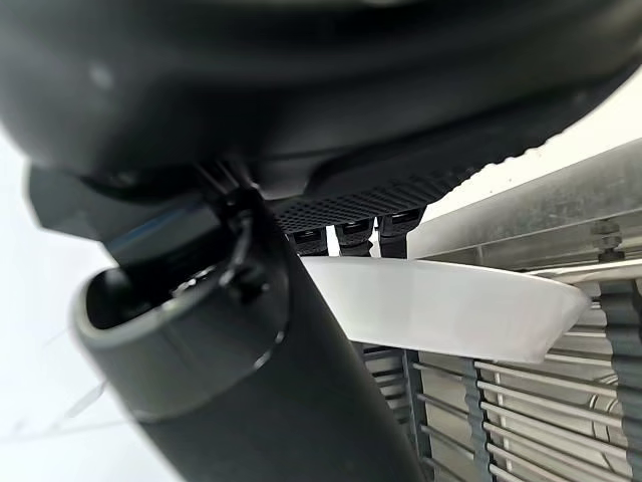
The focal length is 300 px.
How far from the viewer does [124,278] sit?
0.198 ft

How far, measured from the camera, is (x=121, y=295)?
0.198 ft

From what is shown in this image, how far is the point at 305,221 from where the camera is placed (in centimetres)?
9.2

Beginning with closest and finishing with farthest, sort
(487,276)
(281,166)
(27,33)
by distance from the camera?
(27,33)
(281,166)
(487,276)

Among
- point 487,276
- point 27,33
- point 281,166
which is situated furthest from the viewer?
point 487,276

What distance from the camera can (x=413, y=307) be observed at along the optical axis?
11.3 centimetres

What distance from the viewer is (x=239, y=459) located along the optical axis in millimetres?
60

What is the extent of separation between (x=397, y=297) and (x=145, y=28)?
10.1 cm

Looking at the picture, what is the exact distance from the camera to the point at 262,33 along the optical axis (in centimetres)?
4.0

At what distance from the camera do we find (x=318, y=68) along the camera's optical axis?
44 millimetres

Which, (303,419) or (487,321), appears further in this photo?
(487,321)

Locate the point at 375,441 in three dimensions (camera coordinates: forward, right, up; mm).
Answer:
(70, 13, -44)

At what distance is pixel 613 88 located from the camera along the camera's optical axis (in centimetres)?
6.0

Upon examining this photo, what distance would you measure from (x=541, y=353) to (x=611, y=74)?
120mm

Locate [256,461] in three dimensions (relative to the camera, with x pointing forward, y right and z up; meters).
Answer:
(0.061, -0.013, -0.042)

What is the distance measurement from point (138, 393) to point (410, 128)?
2.74 inches

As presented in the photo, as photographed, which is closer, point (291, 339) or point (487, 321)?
point (291, 339)

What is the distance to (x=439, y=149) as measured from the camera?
6.4cm

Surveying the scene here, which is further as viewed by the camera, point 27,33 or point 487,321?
point 487,321

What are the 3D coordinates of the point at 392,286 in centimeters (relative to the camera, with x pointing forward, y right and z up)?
(11.3, 2.7, -1.3)

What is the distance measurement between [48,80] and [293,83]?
32 mm

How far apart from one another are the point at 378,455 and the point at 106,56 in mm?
88

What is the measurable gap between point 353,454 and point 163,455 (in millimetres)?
39
